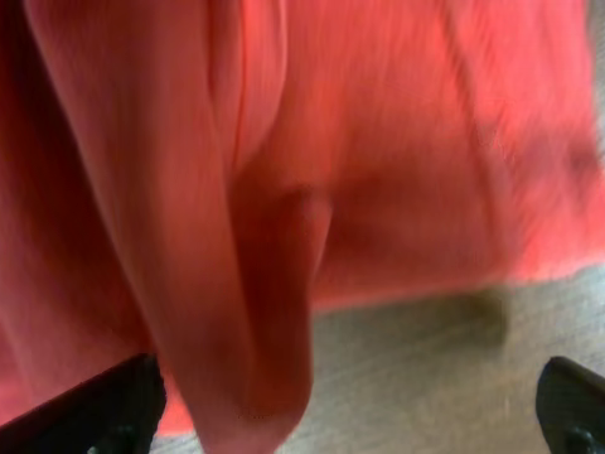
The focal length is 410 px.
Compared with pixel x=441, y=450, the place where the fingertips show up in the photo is higher.
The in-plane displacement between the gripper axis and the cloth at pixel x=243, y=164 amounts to 25 mm left and 44 mm up.
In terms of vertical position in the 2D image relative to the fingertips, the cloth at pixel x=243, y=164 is further up.
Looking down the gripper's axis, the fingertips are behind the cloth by 21 mm.
